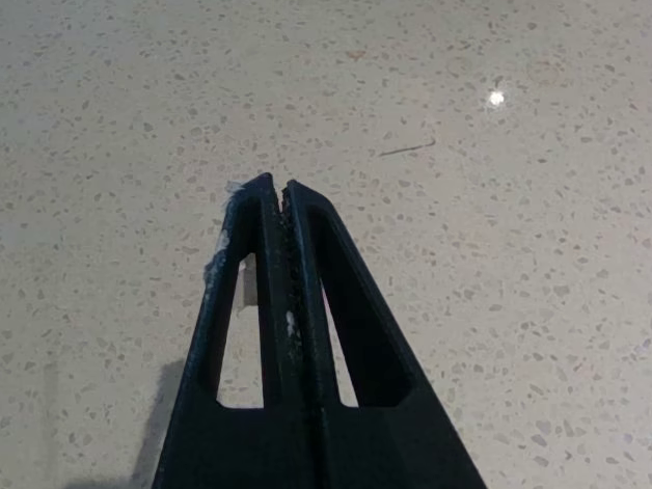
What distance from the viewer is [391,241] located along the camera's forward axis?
277 mm

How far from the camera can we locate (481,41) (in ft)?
1.092

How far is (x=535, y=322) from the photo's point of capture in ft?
0.869

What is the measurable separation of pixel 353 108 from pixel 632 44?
5.42 inches

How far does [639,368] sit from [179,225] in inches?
7.06

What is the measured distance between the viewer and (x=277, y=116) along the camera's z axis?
0.302 meters

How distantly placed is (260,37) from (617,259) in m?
0.185

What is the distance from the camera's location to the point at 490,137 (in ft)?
0.999

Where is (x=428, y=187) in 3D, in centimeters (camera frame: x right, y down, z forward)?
(4.1, -2.4, 29.0)

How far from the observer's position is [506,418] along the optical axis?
0.247 metres

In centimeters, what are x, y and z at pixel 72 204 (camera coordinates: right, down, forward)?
(-10.9, -1.8, 27.3)

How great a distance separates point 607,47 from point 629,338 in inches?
5.78

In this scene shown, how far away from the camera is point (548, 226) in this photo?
0.285 metres

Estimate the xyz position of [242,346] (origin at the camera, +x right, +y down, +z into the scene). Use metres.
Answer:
(-0.034, 0.039, 0.262)

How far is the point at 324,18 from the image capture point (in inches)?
13.17

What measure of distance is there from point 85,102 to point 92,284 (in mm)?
94

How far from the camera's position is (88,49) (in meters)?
0.314

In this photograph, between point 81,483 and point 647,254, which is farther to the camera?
point 647,254

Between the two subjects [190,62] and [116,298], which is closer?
[116,298]
